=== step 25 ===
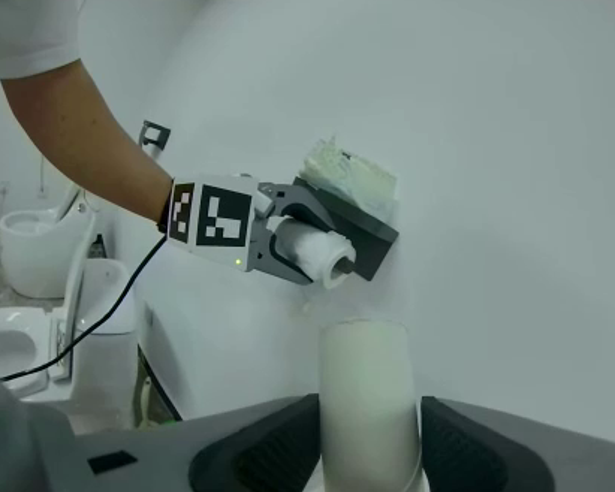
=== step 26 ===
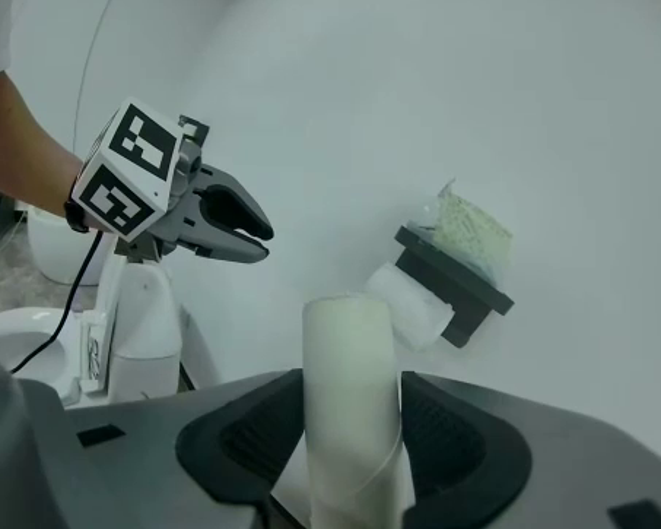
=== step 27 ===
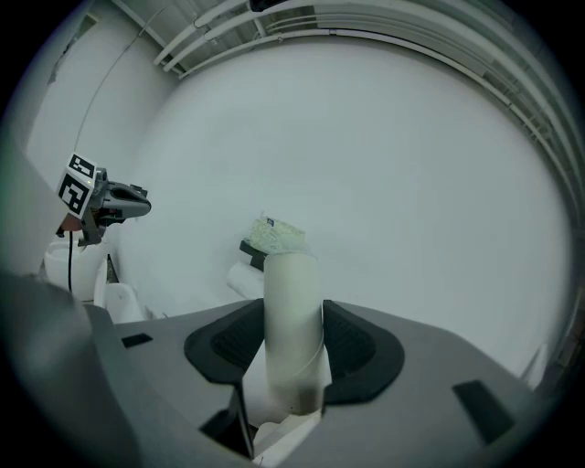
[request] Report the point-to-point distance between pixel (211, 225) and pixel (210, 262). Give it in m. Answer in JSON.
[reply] {"estimate_m": 0.135}
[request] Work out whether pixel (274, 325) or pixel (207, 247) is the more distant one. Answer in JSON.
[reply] {"estimate": "pixel (207, 247)"}
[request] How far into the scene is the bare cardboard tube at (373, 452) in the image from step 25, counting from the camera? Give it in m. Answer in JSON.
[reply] {"estimate_m": 0.074}
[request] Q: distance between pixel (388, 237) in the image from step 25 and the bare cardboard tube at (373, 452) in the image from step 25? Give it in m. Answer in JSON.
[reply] {"estimate_m": 0.287}
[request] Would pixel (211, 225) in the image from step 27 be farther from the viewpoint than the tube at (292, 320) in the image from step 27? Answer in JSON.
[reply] {"estimate": true}
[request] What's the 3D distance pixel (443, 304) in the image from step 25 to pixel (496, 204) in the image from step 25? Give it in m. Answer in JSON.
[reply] {"estimate_m": 0.172}
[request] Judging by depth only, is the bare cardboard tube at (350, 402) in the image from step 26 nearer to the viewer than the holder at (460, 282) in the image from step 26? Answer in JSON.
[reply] {"estimate": true}
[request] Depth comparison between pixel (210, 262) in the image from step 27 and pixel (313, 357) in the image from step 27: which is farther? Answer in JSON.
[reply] {"estimate": "pixel (210, 262) in the image from step 27"}
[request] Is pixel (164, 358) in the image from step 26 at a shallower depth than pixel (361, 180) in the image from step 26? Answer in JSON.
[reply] {"estimate": false}
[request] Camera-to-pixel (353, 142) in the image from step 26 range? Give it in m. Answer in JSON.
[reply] {"estimate_m": 0.408}
